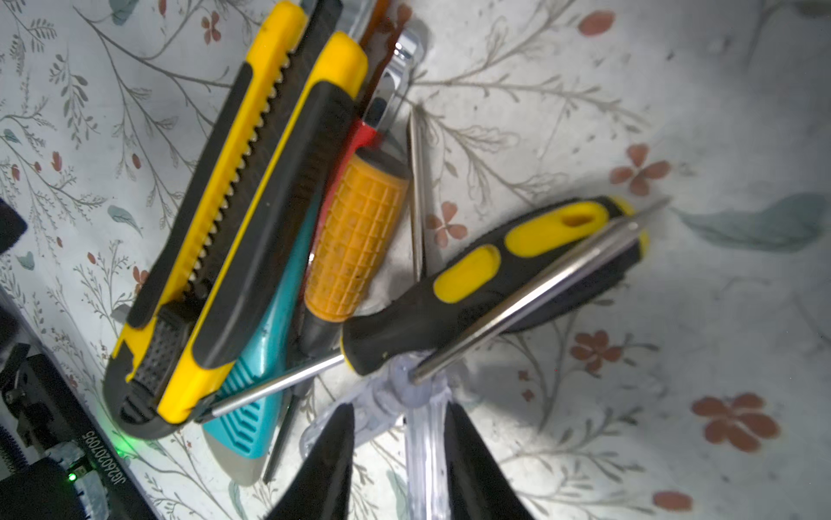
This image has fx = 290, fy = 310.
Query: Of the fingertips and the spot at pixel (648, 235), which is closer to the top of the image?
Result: the spot at pixel (648, 235)
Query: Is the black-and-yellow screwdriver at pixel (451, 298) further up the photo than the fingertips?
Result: yes
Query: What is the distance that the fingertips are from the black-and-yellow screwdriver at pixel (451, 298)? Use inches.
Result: 2
